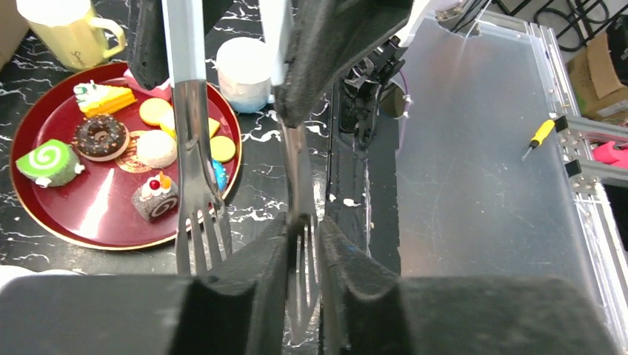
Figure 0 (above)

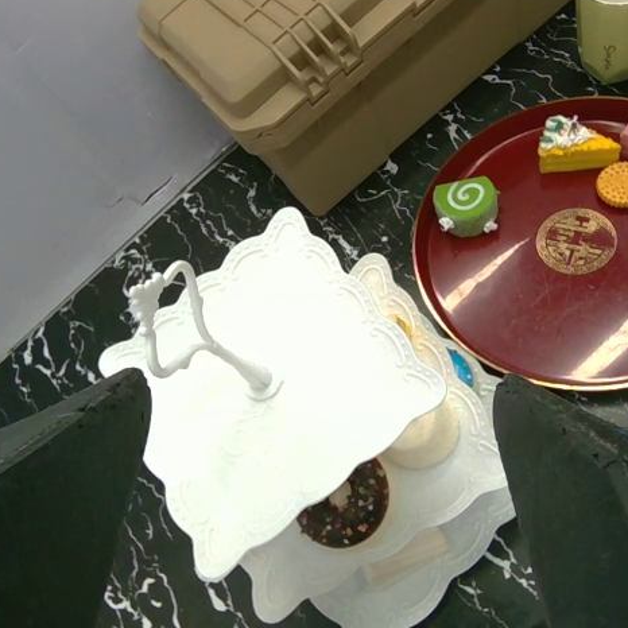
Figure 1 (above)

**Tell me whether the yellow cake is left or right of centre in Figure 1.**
right

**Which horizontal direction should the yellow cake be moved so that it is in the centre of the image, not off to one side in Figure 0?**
right

